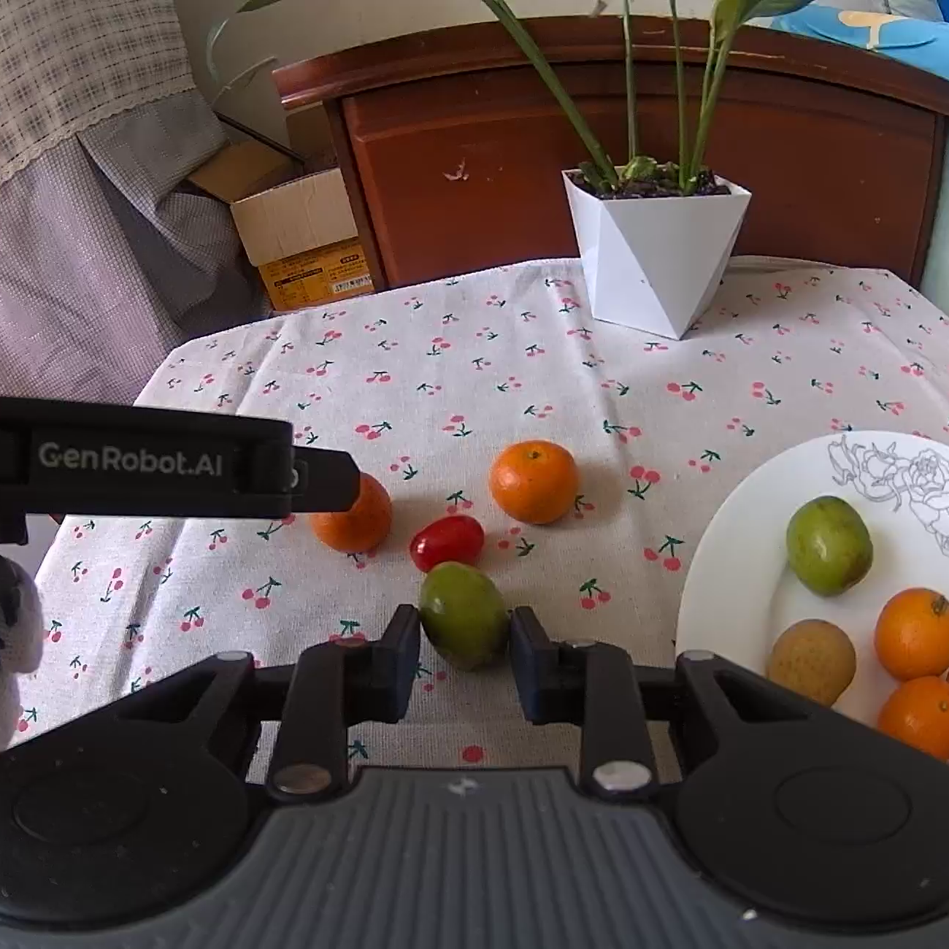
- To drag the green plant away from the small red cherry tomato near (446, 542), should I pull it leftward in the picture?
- No.
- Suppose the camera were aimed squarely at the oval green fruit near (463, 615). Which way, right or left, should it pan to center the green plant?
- Right.
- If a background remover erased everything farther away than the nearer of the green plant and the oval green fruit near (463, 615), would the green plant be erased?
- Yes.
